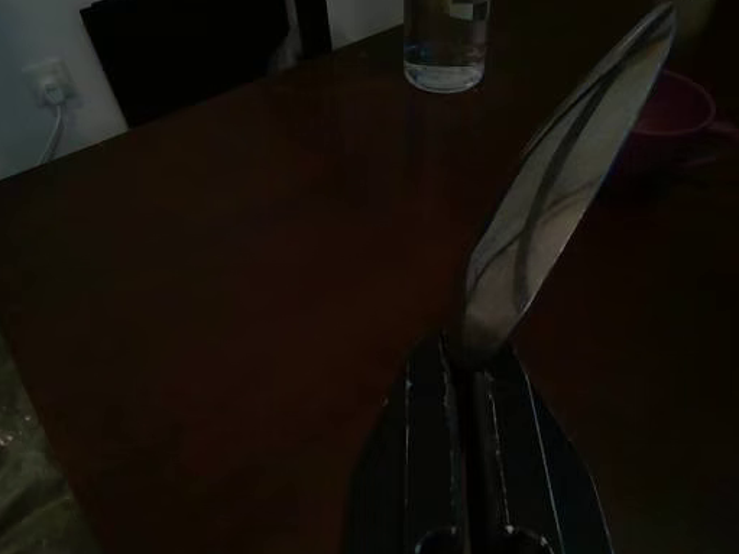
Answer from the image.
**Estimate depth: the spot at (590, 528). Answer in centimeters.**
6.9cm

**Assess if the spot at (360, 78) is at a larger distance from the camera than the spot at (159, 488). Yes or no?**
yes

**How much further from the camera does the spot at (680, 171) appear to be than the spot at (158, 521)? Answer in centimeters.**
14.0cm

**Please determine how far apart the spot at (201, 223) and the spot at (159, 488) are. Answer in centimeters.**
19.0cm

**Ranking the spot at (307, 349) and the spot at (201, 223) by distance from the camera, which comes out farther?**
the spot at (201, 223)

**What is the distance between the spot at (158, 521) and the spot at (590, 528), measured point to point? Answer in centimeters.**
25.7cm

